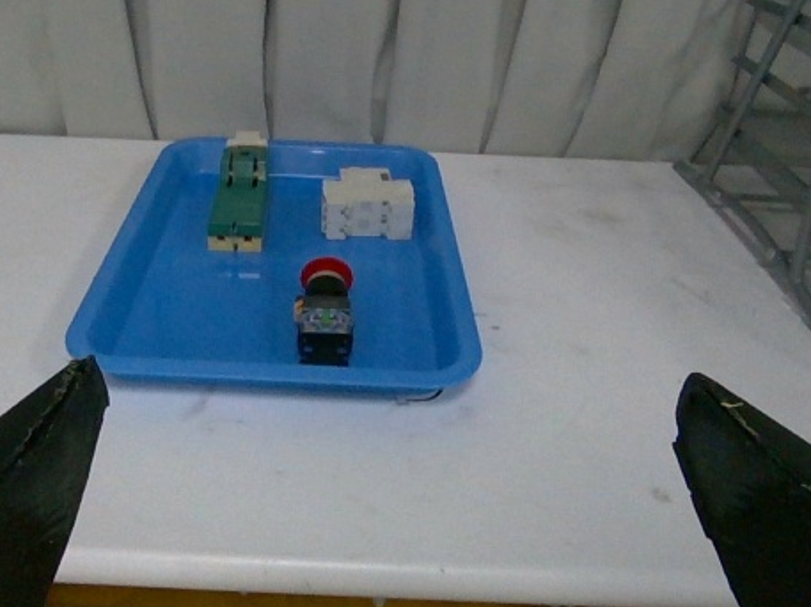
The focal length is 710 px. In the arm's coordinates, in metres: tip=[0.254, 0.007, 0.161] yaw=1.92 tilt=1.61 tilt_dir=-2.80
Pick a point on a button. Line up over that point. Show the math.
Button: at (325, 309)
Where the gripper would land: below the picture
Offset right in the picture ~ 0.007 m
Offset up in the picture ~ 0.305 m
Picture right, in the arm's axes = (cos(yaw), sin(yaw)) = (cos(1.92), sin(1.92)) = (-0.342, 0.940)
Picture up, in the arm's axes = (-sin(yaw), cos(yaw)) = (-0.940, -0.342)
Move = offset right * picture right + offset up * picture up = 0.007 * (-0.342, 0.940) + 0.305 * (-0.940, -0.342) = (-0.289, -0.098) m
Goal = tip + move = (0.254, 0.007) + (-0.289, -0.098) = (-0.035, -0.091) m
Distance to move = sqrt((-0.289)**2 + (-0.098)**2) = 0.305 m
Lined up before moving (within 0.02 m)? 0.305 >= 0.02, so no
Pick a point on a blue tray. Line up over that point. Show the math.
Blue tray: at (194, 297)
Where the gripper would land: below the picture
Offset right in the picture ~ -0.088 m
Offset up in the picture ~ 0.360 m
Picture right, in the arm's axes = (cos(yaw), sin(yaw)) = (cos(1.92), sin(1.92)) = (-0.342, 0.940)
Picture up, in the arm's axes = (-sin(yaw), cos(yaw)) = (-0.940, -0.342)
Move = offset right * picture right + offset up * picture up = -0.088 * (-0.342, 0.940) + 0.360 * (-0.940, -0.342) = (-0.308, -0.206) m
Goal = tip + move = (0.254, 0.007) + (-0.308, -0.206) = (-0.054, -0.199) m
Distance to move = sqrt((-0.308)**2 + (-0.206)**2) = 0.371 m
Lined up before moving (within 0.02 m)? 0.371 >= 0.02, so no
